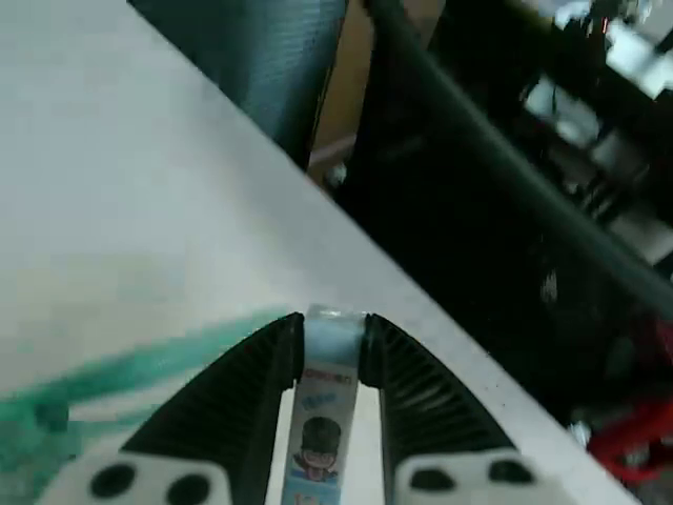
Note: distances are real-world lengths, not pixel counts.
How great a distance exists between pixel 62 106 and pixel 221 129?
152 millimetres

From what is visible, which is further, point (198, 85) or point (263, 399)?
point (198, 85)

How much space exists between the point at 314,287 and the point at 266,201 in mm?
109

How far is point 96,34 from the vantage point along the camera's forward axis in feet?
1.750

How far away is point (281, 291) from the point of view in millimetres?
440

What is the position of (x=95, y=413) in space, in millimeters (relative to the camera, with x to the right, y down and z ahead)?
(-173, 111, 327)

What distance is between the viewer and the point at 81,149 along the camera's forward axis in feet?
1.457

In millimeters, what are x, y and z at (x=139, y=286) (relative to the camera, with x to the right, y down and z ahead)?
(-170, 28, 391)

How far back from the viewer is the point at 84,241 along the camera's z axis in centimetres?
39.6

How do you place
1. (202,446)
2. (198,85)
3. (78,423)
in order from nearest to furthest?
(202,446) < (78,423) < (198,85)

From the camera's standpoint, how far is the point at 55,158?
42.8 centimetres

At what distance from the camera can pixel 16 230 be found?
37.8 centimetres

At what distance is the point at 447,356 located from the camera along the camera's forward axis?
470 mm

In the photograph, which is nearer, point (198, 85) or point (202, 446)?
point (202, 446)

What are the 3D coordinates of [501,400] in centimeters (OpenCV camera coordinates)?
(15.1, 14.4, 46.6)

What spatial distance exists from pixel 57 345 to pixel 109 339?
34 millimetres

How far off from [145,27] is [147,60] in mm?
60

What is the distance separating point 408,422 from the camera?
0.089 m

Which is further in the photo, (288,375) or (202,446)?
(288,375)

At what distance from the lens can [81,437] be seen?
0.310m

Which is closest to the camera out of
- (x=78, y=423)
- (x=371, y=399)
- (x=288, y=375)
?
(x=288, y=375)

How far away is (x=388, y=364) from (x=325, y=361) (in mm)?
30

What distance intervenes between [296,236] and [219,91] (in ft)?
0.696
